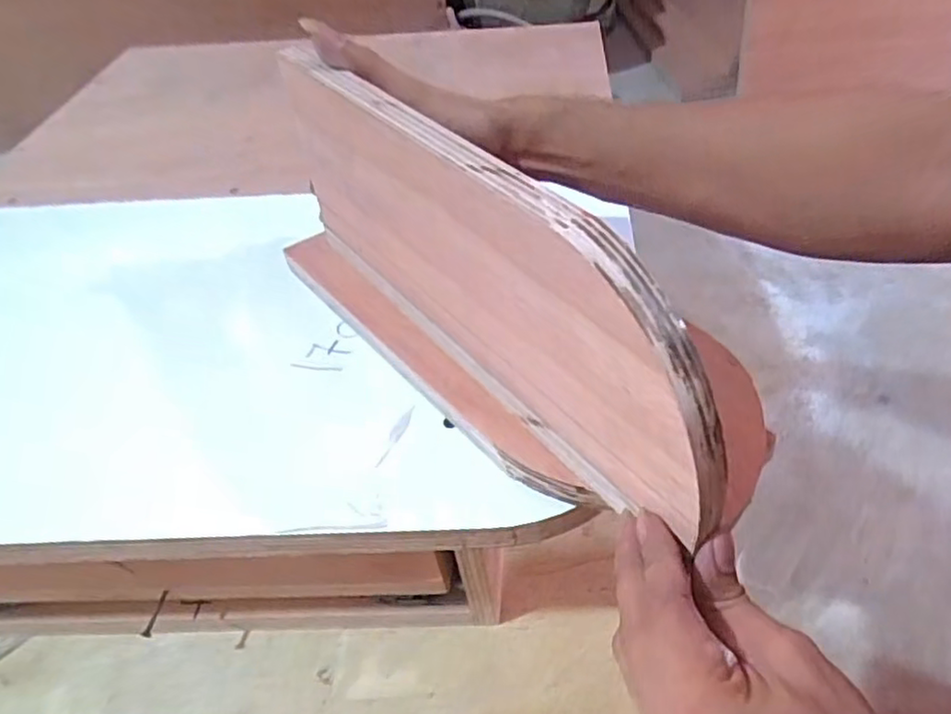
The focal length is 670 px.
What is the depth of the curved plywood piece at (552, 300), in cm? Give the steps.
Opposite edges: (283, 50), (733, 525)
True span: about 33.9 cm
Apparent span = sqrt((733 - 283)^2 + (525 - 50)^2) = 654 px
Distance from the camera = focal length * true span / apparent span = 670 * 33.9 / 654 = 34.7 cm
